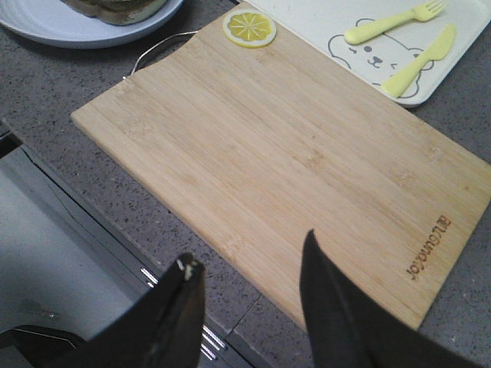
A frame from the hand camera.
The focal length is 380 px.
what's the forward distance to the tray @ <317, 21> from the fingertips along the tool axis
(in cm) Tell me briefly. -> Around 39.5 cm to go.
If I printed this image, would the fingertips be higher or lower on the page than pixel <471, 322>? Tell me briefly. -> In the image, the fingertips appear higher than pixel <471, 322>.
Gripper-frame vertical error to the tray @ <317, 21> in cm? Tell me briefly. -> Roughly 8.4 cm up.
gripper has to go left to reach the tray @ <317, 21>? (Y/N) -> N
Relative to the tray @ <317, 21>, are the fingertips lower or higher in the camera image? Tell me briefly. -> In the camera image, the fingertips appear lower than the tray @ <317, 21>.
